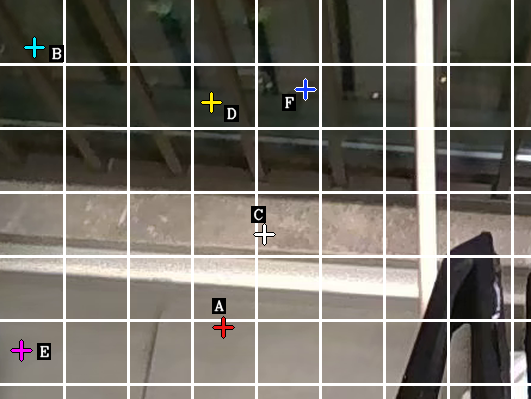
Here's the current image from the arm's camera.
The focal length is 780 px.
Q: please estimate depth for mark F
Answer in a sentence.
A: From where the picture was taken, mark F is about 1.1 meters away.
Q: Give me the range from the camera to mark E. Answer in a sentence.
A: The camera sees mark E at a depth of 1.5 meters.
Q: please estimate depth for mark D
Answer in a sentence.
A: From the viewpoint of this photo, mark D is 1.2 meters away.
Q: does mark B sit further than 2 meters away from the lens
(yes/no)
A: no
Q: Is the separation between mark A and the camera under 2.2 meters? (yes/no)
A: yes
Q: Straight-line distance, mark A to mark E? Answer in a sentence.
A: Measured in 3D, the distance from mark A to mark E is 0.4 meters.
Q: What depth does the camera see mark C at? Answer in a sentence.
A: The estimated depth of mark C from the camera is 1.3 meters.
